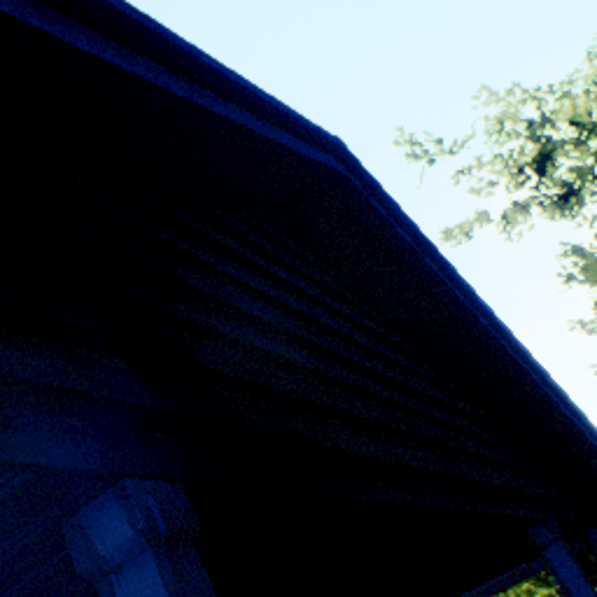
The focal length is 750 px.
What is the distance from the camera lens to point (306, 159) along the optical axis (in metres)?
3.95

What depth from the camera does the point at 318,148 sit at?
4387 millimetres

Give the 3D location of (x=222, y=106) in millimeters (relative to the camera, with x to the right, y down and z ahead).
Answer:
(-308, -712, 2881)

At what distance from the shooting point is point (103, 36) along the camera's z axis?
209cm

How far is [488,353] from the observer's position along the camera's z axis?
635cm

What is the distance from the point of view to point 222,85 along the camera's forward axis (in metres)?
2.87

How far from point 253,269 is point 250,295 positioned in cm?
33

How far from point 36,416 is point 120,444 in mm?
277

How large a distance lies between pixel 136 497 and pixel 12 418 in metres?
0.36

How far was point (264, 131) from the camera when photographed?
3295mm

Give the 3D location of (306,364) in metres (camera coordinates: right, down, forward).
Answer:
(0.01, 0.32, 3.54)

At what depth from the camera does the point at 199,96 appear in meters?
2.64

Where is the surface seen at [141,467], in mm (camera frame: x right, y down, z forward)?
(-412, 436, 1849)

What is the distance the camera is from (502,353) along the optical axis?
20.3 ft

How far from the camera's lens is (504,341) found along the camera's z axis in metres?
6.31
